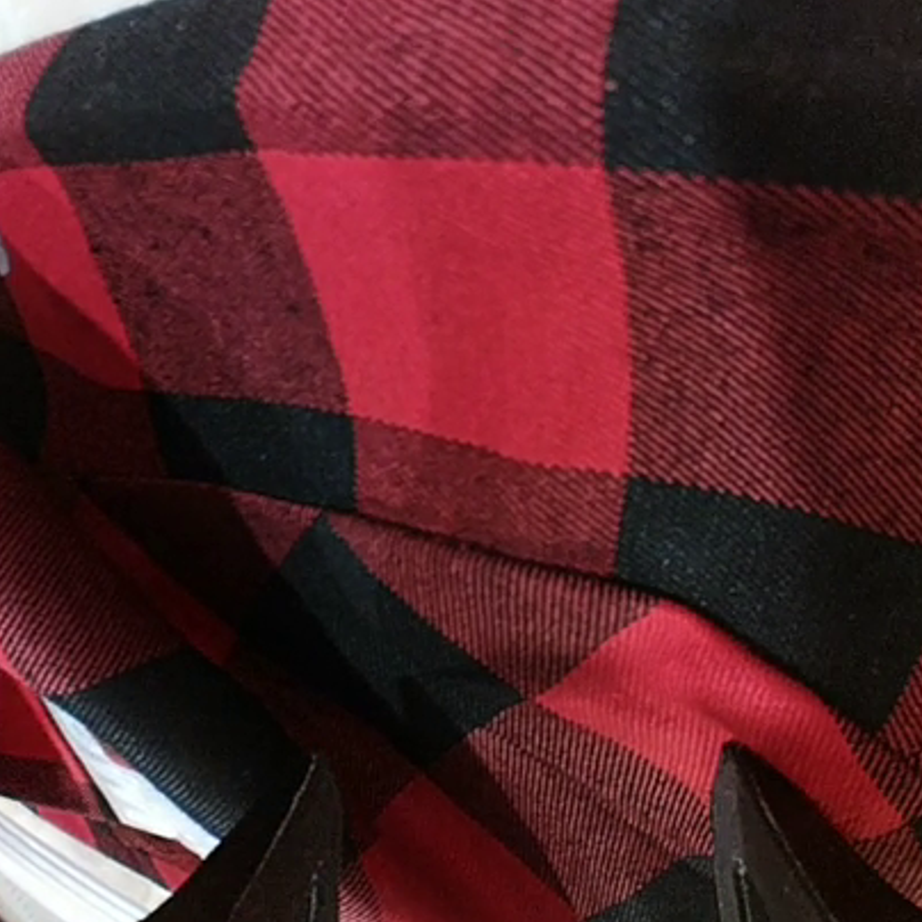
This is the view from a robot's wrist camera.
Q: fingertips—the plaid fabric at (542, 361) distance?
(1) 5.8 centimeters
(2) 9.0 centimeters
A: (1) 5.8 centimeters
